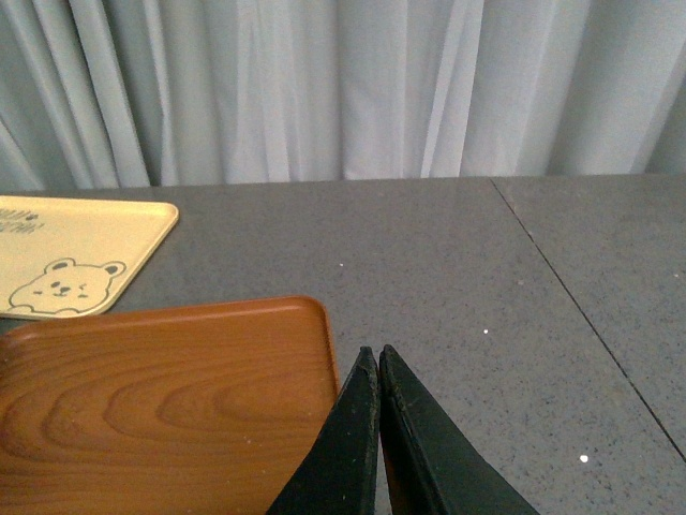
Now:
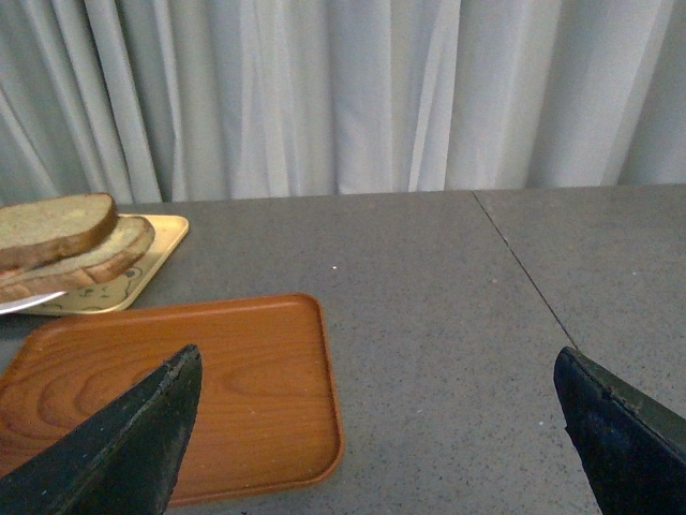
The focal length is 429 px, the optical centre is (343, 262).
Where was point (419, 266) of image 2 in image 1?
[436, 264]
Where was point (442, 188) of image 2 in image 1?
[457, 174]
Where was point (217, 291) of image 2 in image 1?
[209, 291]
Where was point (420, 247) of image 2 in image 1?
[436, 241]
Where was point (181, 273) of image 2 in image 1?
[170, 269]
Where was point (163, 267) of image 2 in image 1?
[149, 262]
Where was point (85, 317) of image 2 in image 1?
[59, 321]
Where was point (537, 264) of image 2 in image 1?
[566, 263]
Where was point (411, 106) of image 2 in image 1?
[427, 83]
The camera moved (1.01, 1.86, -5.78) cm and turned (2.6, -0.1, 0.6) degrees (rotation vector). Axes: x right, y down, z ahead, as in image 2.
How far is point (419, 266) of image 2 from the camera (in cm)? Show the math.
Same point in image 1: (436, 264)
Lens distortion: small
With the camera's turn undone = (436, 264) rotated by (-2.6, 0.1, -0.6) degrees = (437, 283)
Parallax in x = 437 - 419 = 18 px
Pixels from centre = 437 - 343 = 94 px
Depth = (focal length × move right - pixels from centre × move ahead) / parallax = (429 × 1.01 - 94 × (-5.78)) / 18 = (433.29 - (-543.32)) / 18 = 976.61 / 18 = 54.3 cm
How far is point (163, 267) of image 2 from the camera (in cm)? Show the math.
Same point in image 1: (149, 262)
Lens distortion: small
With the camera's turn undone = (149, 262) rotated by (-2.6, 0.1, -0.6) degrees = (150, 284)
Parallax in y = 284 - 267 = 17 px
Pixels from centre = 284 - 262 = 22 px
Depth = (focal length × move down - pixels from centre × move ahead) / parallax = (429 × 1.86 - 22 × (-5.78)) / 17 = (797.94 - (-127.16)) / 17 = 925.1 / 17 = 54.4 cm
